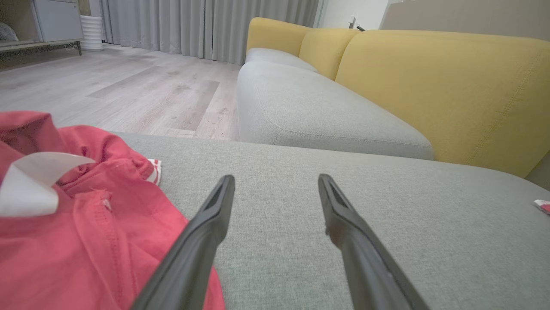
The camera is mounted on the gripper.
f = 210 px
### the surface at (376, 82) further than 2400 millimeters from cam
Nope.

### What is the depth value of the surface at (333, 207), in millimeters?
About 84 millimeters.

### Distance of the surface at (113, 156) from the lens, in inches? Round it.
About 7 inches.

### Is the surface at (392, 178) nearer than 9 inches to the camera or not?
Nope.

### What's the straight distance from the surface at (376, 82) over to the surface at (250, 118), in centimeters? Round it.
About 73 centimeters.

